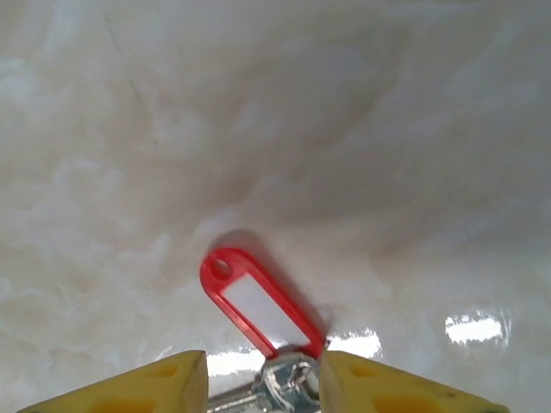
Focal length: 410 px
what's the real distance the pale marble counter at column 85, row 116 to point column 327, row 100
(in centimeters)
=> 7.6cm
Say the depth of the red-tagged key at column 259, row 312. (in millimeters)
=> 129mm
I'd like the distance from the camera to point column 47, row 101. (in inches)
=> 5.1in
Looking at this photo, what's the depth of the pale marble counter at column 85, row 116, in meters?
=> 0.129m
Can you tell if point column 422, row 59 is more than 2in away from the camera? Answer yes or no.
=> Yes
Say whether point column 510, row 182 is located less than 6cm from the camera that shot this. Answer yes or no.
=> No
